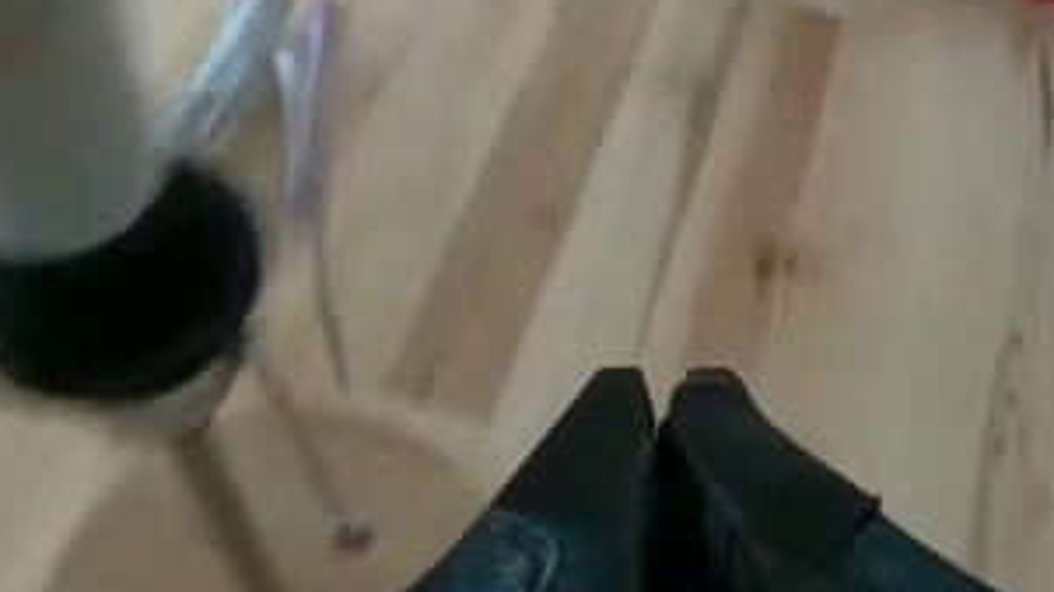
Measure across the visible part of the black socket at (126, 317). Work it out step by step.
Physical size ≈ 3.2 cm
Endpoints: (96, 246), (161, 398)
Size in pixels = √((161 - 96)² + (398 - 246)²) = 165 px
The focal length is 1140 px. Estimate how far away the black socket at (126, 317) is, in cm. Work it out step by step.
Depth = focal length × physical size / size in pixels = 1140 × 3.2 / 165 = 22.1 cm
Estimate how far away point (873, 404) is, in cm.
41.5
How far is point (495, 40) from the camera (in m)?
0.535
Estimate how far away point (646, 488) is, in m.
0.080
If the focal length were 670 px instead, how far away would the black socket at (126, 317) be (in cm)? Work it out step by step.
Depth = focal length × physical size / size in pixels = 670 × 3.2 / 165 = 13.0 cm
